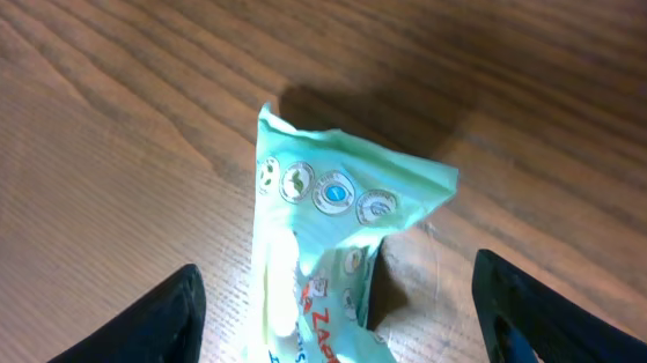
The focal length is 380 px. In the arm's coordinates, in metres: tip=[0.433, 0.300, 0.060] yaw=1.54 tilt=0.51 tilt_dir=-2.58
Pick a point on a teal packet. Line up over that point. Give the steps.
Teal packet: pixel (347, 191)
Where the gripper would land: (369, 240)
Offset right in the picture ≈ -0.002 m
Offset up in the picture ≈ 0.022 m
Picture right, in the arm's axes = (cos(yaw), sin(yaw)) = (cos(1.54), sin(1.54)) = (0.031, 1.000)
Picture up, in the arm's axes = (-sin(yaw), cos(yaw)) = (-1.000, 0.031)
Move = offset right * picture right + offset up * picture up = -0.002 * (0.031, 1.000) + 0.022 * (-1.000, 0.031) = (-0.022, -0.001) m
New position = tip + move = (0.433, 0.300) + (-0.022, -0.001) = (0.411, 0.299) m
Length of the move = sqrt((-0.022)^2 + (-0.001)^2) = 0.022 m
Lined up to begin with (within 0.02 m)? 0.022 >= 0.02, so no
